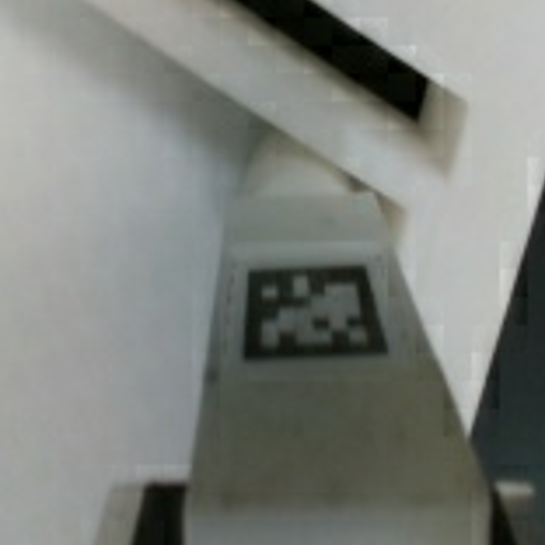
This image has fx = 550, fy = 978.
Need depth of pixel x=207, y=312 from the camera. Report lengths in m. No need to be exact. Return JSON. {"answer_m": 0.15}
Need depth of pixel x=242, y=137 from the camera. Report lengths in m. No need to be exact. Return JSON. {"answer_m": 0.14}
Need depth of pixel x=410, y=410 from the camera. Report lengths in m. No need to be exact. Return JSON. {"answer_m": 0.07}
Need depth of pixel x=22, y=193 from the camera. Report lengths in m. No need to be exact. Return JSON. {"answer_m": 0.15}
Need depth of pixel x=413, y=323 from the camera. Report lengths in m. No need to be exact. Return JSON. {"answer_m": 0.08}
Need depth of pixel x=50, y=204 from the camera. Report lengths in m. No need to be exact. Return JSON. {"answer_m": 0.15}
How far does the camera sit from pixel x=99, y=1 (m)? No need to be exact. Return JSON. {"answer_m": 0.11}
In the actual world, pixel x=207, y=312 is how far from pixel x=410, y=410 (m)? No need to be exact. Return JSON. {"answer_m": 0.09}
